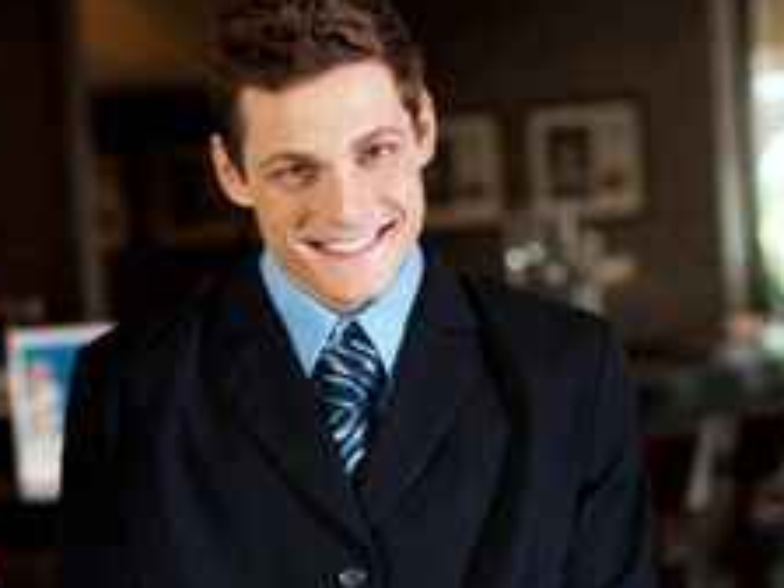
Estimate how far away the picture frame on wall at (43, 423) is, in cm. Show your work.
Edge pixels: (51, 325), (50, 503)
Physical size ≈ 35.6 cm
Apparent size = √((51 - 50)² + (503 - 325)²) = 178 px
Focal length ≈ 2710 px
Distance = focal length × physical size / apparent size = 2710 × 35.6 / 178 = 542.0 cm
